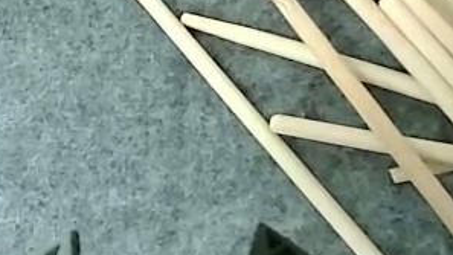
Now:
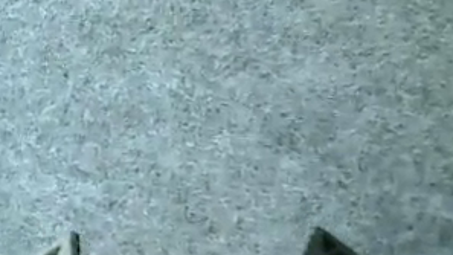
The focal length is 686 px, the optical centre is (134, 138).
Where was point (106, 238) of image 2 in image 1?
out of view
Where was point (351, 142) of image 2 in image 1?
[40, 165]
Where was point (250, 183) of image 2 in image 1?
out of view
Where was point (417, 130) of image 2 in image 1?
[84, 139]
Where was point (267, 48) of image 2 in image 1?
out of view
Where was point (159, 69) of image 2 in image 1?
out of view
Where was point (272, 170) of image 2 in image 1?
out of view
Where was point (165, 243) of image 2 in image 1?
out of view
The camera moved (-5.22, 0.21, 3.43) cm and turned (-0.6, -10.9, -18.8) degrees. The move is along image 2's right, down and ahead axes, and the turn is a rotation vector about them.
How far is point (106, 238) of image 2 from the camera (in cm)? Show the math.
In image 1: out of view, so can't triangulate
Depth ≈ 22.5 cm
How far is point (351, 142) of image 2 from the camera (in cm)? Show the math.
In image 1: (40, 165)
Lens distortion: small
Corrected for the turn = (40, 165) rotated by (0.6, 10.9, 18.8) degrees = (166, 147)
Parallax in x = 166 - 351 = -185 px
Pixels from centre = 166 - 134 = 32 px
Depth = (focal length × move right - pixels from centre × move ahead) / parallax = (686 × (-5.22) - 32 × 3.43) / (-185) = (-3580.92 - 109.76) / (-185) = -3690.68 / (-185) = 19.9 cm
